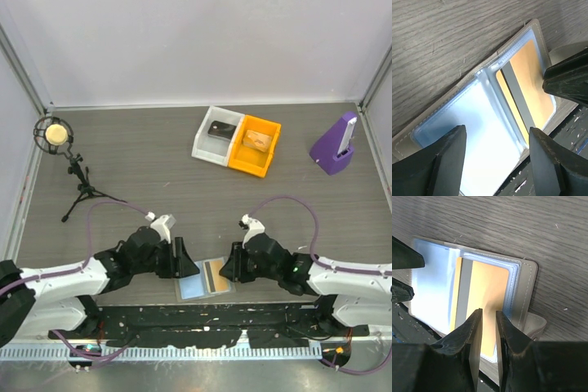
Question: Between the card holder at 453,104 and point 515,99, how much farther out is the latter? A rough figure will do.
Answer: 0.04 m

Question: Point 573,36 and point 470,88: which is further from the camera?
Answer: Point 573,36

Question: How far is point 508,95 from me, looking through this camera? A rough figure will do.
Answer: 0.18 m

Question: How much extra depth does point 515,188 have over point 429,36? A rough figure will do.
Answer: 0.09 m

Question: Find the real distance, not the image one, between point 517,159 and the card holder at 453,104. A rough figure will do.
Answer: 0.09 m

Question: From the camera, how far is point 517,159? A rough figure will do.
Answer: 0.21 m

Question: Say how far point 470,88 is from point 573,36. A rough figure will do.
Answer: 0.15 m

